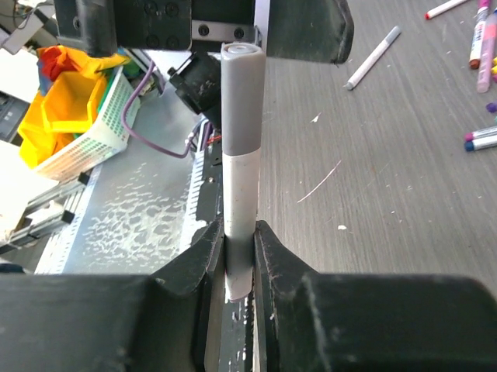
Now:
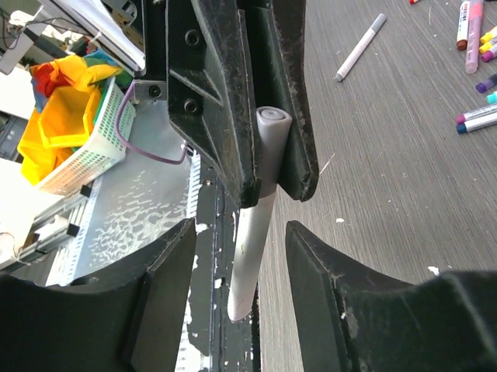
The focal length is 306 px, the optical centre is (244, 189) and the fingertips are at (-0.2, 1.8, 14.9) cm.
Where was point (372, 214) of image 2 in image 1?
[374, 223]
